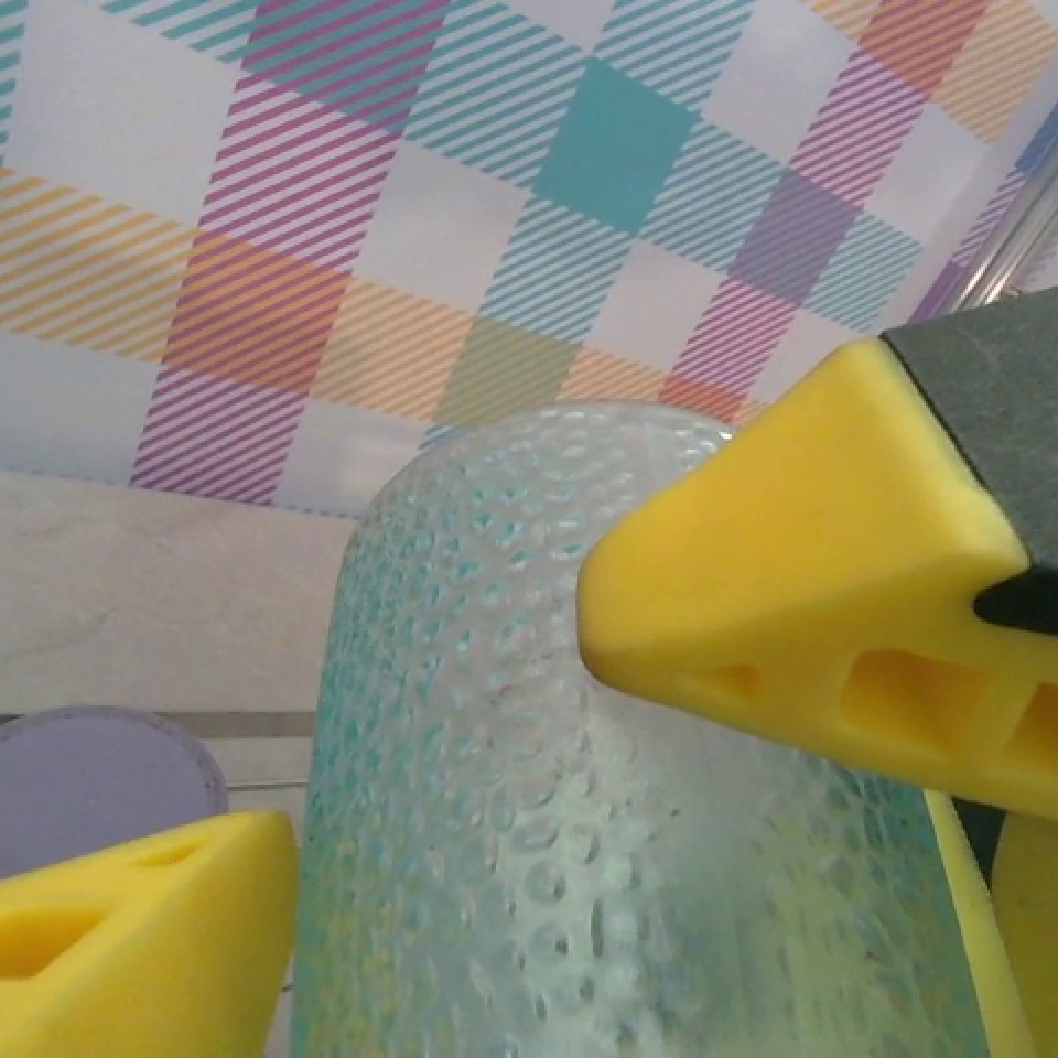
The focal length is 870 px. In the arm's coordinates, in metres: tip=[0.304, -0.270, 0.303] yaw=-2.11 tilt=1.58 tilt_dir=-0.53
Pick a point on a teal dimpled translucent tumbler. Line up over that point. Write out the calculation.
Teal dimpled translucent tumbler: at (556, 865)
Where the gripper would land: (647, 859)
Offset right in the image ~ -0.014 m
Offset up in the image ~ -0.017 m
Image right, in the arm's axes = (cos(yaw), sin(yaw)) = (cos(-2.11), sin(-2.11)) = (-0.513, -0.858)
Image up, in the arm's axes = (-sin(yaw), cos(yaw)) = (0.858, -0.513)
Move = offset right * image right + offset up * image up = -0.014 * (-0.513, -0.858) + (-0.017) * (0.858, -0.513) = (-0.007, 0.021) m
New position = tip + move = (0.304, -0.270) + (-0.007, 0.021) = (0.297, -0.249) m
Length of the move = sqrt((-0.007)**2 + 0.021**2) = 0.022 m
Lined up before moving (within 0.02 m)? 0.022 >= 0.02, so no
